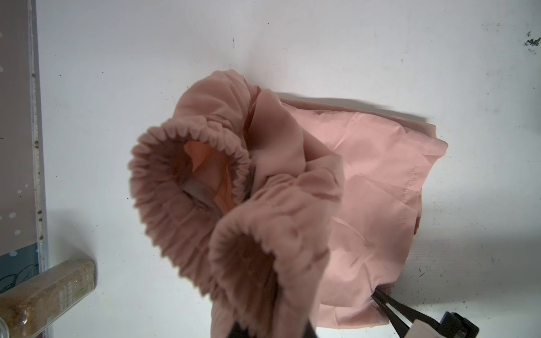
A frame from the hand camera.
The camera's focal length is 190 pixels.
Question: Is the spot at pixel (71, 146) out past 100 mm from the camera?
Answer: yes

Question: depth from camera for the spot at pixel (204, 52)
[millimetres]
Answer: 292

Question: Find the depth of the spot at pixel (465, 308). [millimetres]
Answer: 320

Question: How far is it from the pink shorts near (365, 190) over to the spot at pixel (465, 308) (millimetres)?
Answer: 260

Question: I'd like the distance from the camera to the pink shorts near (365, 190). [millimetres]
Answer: 297

